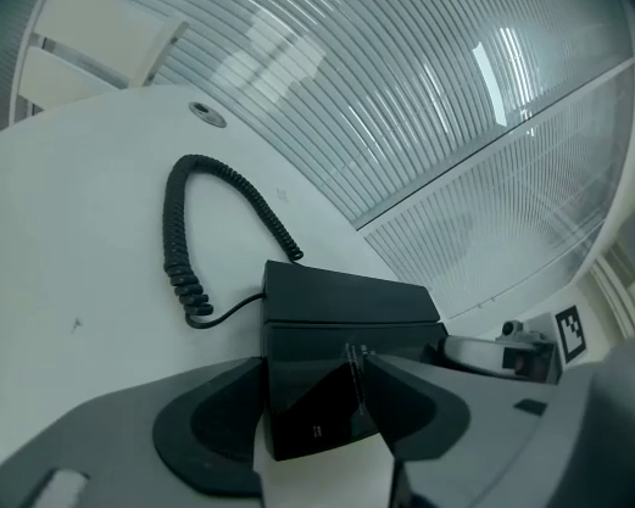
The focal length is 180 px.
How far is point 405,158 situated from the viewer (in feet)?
1.367

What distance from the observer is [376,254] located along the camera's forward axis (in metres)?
0.588

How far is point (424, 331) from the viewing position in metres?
0.127

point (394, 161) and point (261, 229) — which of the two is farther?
point (394, 161)

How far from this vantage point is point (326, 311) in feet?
0.354

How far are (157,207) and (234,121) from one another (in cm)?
27.5

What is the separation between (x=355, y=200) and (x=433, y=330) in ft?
1.378

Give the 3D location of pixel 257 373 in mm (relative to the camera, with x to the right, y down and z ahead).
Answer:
(-27, 55, 72)

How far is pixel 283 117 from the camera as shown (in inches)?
13.33

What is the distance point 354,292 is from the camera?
124 mm

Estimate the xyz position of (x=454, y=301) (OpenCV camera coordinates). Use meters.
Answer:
(0.788, 0.260, 0.903)

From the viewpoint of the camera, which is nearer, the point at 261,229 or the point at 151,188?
the point at 151,188

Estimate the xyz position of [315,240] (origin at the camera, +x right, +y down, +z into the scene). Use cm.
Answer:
(-0.4, -2.0, 27.4)

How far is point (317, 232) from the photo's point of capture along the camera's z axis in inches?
11.67

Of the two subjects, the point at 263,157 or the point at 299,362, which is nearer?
the point at 299,362

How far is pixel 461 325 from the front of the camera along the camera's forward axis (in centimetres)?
116.8

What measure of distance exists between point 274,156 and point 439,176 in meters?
0.399

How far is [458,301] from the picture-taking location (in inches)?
35.93

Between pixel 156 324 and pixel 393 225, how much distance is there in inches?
22.76

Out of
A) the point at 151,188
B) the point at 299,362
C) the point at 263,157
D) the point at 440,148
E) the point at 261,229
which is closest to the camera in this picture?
the point at 299,362

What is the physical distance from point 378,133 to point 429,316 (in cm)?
40.5

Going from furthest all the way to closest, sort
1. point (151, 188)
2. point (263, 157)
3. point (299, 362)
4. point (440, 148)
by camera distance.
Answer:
point (440, 148), point (263, 157), point (151, 188), point (299, 362)

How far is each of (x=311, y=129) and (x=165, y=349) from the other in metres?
0.437
